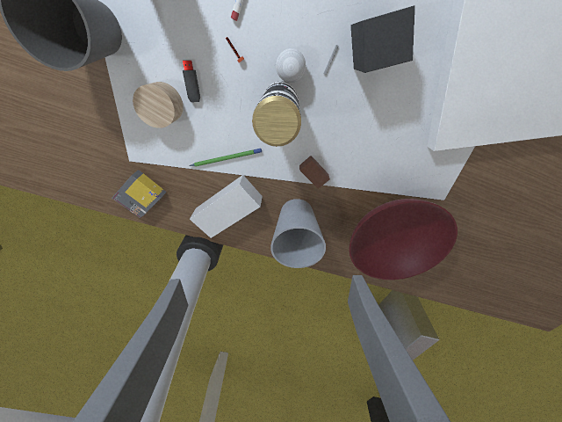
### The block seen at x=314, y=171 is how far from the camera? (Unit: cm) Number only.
41

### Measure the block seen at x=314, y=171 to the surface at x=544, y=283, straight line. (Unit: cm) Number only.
63

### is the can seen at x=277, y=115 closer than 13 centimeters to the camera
No

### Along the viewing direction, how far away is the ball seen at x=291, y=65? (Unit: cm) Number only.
31

